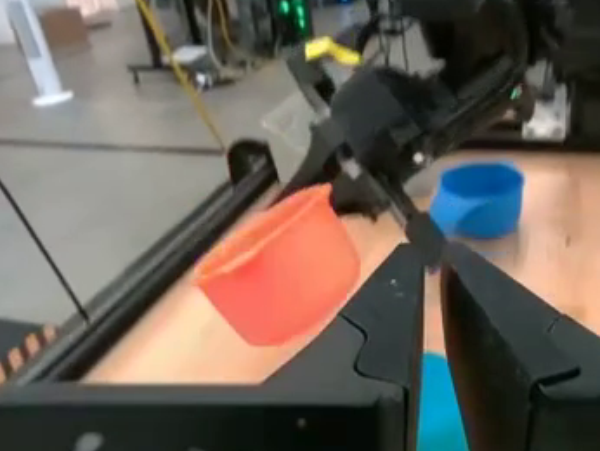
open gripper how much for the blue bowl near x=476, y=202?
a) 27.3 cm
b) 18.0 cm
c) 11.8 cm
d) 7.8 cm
d
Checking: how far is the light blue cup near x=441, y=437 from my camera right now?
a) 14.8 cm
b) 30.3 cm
b
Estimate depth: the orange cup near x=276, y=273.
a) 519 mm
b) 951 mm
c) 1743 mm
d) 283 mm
d
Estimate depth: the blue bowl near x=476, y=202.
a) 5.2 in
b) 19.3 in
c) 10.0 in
b
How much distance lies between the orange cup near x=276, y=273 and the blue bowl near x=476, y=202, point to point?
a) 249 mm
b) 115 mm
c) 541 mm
a
